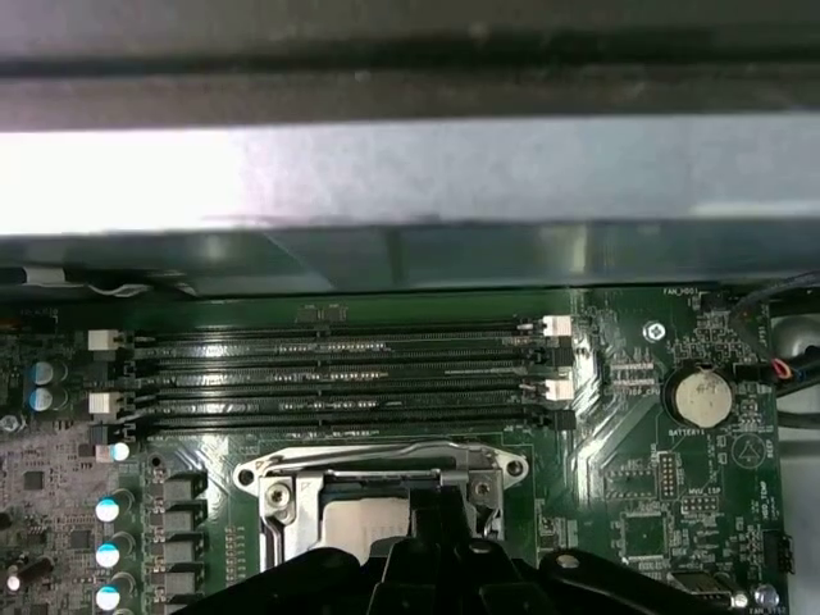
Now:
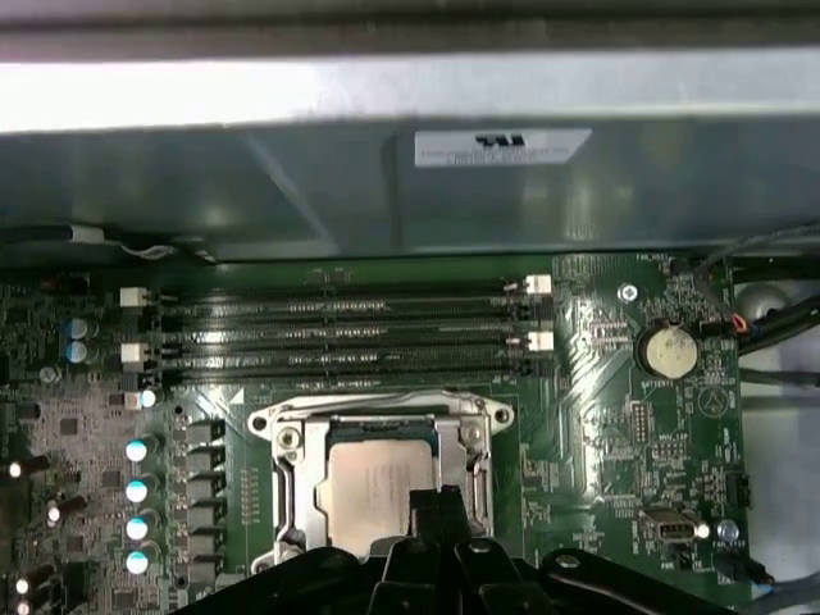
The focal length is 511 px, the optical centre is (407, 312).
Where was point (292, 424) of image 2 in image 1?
[282, 480]
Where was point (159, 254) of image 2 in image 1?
[131, 292]
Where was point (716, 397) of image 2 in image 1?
[752, 447]
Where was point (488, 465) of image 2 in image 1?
[500, 525]
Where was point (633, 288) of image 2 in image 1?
[660, 327]
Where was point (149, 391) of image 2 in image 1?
[121, 443]
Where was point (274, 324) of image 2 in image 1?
[262, 367]
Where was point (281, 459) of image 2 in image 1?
[269, 518]
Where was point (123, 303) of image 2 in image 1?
[92, 346]
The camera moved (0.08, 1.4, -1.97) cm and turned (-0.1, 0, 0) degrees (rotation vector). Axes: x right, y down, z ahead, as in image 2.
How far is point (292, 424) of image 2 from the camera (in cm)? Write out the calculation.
In image 1: (282, 480)
Lens distortion: small
With the camera's turn undone = (282, 480) rotated by (0.1, 0, 0) degrees = (282, 479)
Disparity in y = 479 − 424 = 55 px
Pixels from centre = 479 − 312 = 167 px
Depth = (focal length × move down − pixels from centre × move ahead) ÷ disparity = (511 × 1.4 − 167 × (-1.97)) ÷ 55 = (715.4 − (-328.99)) ÷ 55 = 1044.39 ÷ 55 = 19.0 cm
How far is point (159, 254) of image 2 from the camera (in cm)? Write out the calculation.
In image 1: (131, 292)
Lens distortion: small
With the camera's turn undone = (131, 292) rotated by (0.1, 0, 0) degrees = (131, 291)
Disparity in y = 291 − 254 = 37 px
Pixels from centre = 291 − 312 = -21 px
Depth = (focal length × move down − pixels from centre × move ahead) ÷ disparity = (511 × 1.4 − (-21) × (-1.97)) ÷ 37 = (715.4 − 41.37) ÷ 37 = 674.03 ÷ 37 = 18.2 cm
